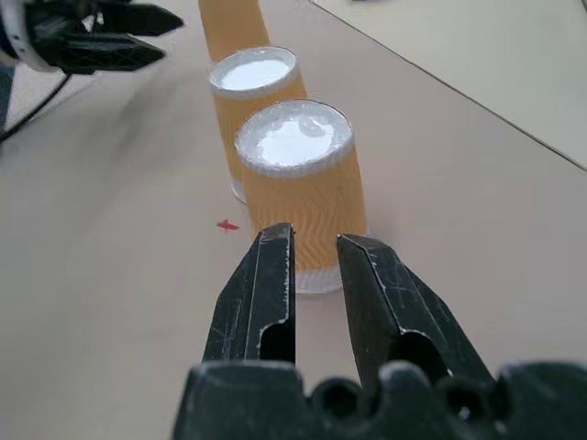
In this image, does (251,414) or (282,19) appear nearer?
(251,414)

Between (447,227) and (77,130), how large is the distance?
36.5cm

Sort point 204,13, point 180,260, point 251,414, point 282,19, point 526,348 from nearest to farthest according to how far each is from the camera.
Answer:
point 251,414 < point 526,348 < point 180,260 < point 204,13 < point 282,19

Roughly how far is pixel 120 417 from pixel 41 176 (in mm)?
248

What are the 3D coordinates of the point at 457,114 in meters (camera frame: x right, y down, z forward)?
(0.145, -0.090, 0.309)

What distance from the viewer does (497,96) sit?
0.32m

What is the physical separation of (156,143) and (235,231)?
0.478 feet

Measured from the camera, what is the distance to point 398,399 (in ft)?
0.17

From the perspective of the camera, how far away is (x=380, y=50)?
0.40 meters

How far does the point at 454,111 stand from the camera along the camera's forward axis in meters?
0.31

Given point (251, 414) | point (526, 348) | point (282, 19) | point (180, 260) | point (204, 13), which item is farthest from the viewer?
point (282, 19)

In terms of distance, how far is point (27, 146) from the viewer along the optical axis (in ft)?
1.21

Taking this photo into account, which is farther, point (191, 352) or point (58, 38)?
point (58, 38)

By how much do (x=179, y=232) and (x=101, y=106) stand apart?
9.06 inches

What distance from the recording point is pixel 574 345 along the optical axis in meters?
0.17

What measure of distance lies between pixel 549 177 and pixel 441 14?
11.37 inches

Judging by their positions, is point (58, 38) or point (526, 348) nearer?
point (526, 348)

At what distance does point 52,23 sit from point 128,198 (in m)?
0.14

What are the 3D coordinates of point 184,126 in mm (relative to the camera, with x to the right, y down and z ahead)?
(-101, -91, 352)

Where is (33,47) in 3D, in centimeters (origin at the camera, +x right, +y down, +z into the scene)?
(-19.2, -13.0, 27.1)

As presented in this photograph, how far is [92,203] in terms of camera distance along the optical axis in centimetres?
29.7

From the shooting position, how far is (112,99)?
40.7 cm

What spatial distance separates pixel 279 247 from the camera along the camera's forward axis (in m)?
0.08
